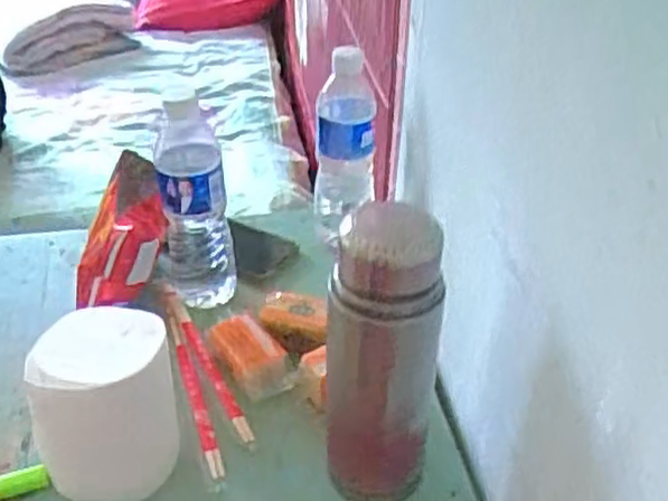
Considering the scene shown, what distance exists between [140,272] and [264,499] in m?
0.250

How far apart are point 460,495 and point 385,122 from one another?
1.293ft

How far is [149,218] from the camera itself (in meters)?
0.725

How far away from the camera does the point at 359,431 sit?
0.568 m

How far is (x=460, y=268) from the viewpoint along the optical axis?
60.2 cm

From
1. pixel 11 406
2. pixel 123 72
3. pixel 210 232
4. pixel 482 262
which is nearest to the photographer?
pixel 482 262

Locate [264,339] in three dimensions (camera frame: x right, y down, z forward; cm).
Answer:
(-6.2, 8.0, 69.3)

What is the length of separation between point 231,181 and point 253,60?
53.1cm

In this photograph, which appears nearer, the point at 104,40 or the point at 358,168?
the point at 358,168

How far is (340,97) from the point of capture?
80.4 cm

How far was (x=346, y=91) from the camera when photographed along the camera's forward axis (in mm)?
798

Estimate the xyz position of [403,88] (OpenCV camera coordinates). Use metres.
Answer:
(0.071, -0.166, 0.796)

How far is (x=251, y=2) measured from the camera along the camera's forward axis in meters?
1.808

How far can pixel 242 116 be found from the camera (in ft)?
4.920

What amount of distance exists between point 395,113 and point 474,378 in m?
0.322

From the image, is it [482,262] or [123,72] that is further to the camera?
[123,72]

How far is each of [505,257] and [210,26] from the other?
1.525 meters

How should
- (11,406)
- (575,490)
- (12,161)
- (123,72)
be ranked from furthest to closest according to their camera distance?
(123,72), (12,161), (11,406), (575,490)

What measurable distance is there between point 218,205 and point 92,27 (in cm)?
114.1

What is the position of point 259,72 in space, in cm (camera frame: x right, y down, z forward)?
(-16.4, -39.1, 169.3)

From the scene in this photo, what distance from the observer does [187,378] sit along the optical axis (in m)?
0.704

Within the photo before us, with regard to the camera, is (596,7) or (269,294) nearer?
(596,7)

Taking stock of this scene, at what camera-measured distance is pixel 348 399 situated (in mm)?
559
